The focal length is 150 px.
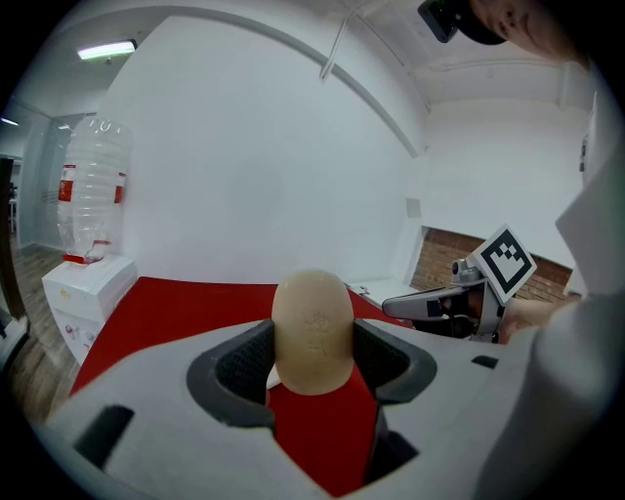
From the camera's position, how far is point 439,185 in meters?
1.193

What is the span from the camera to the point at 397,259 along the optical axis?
1.523 meters

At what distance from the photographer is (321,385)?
2.98 inches

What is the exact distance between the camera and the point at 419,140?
3.874 feet

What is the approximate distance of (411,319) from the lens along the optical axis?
0.500ft

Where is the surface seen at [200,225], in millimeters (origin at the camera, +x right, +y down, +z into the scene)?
(-460, -101, 514)

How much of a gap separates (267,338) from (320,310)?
0.114 feet

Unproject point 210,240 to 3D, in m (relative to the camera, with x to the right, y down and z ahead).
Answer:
(-0.435, -0.038, 0.552)

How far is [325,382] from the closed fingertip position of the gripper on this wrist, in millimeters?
47

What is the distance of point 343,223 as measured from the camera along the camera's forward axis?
94.3 centimetres

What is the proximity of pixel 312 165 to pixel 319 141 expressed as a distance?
15.5 centimetres

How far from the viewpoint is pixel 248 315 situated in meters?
0.482

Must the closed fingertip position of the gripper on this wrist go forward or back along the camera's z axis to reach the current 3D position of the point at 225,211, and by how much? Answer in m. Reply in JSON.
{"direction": "forward", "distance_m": 0.447}

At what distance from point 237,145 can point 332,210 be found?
1.974ft

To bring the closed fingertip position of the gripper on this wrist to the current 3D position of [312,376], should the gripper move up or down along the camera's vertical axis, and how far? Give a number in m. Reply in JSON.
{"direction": "down", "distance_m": 0.024}

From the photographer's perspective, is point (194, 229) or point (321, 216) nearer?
point (194, 229)

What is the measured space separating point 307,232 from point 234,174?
0.460m

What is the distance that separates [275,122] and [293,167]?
0.236 metres

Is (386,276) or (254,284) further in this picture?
(386,276)

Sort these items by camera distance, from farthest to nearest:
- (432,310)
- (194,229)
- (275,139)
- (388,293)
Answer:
(388,293) → (275,139) → (194,229) → (432,310)

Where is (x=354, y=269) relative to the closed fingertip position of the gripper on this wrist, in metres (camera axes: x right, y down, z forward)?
(0.313, 0.099, 1.018)

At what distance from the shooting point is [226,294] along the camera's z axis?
55.4cm

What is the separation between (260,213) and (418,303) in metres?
0.659

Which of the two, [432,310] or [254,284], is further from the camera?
[254,284]

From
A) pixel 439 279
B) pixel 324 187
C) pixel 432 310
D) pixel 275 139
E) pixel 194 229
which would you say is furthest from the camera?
pixel 439 279

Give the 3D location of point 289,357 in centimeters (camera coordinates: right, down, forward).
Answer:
(-1.4, 6.6, 7.7)

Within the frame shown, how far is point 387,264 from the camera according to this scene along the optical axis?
1439 millimetres
